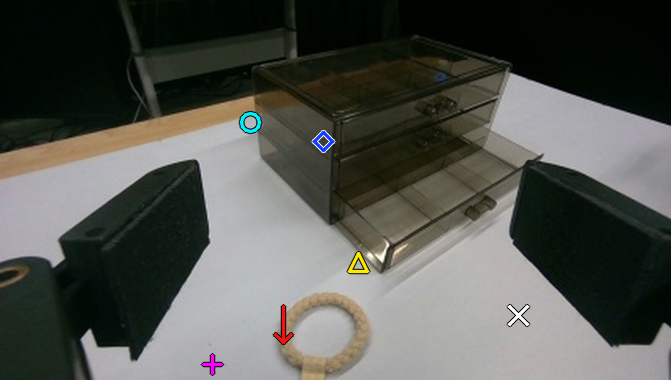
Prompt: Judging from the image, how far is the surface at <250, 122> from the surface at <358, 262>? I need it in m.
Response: 0.263

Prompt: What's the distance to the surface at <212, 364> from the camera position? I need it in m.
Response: 0.213

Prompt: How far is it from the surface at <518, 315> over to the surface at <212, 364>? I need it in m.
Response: 0.212

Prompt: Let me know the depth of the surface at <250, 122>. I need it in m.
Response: 0.454

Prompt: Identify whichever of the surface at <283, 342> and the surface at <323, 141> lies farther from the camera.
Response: surface at <323, 141>

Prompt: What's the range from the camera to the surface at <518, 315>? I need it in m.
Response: 0.247

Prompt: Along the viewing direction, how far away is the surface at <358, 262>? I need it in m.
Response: 0.279

